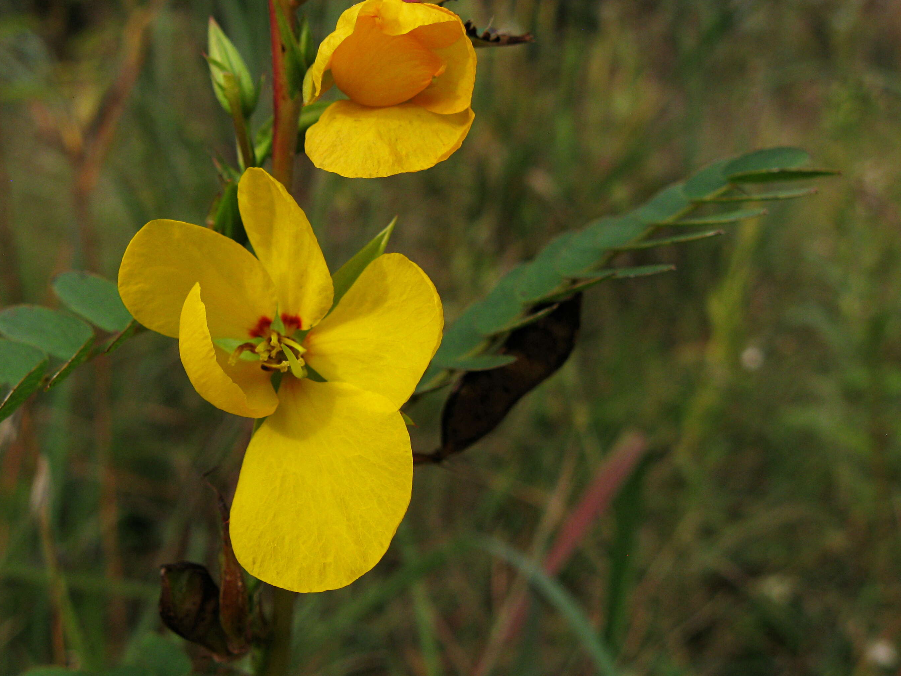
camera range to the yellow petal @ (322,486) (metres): 0.076
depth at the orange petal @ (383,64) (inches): 3.0
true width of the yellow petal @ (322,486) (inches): 0.7
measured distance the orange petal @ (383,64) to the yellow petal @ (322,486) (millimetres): 36
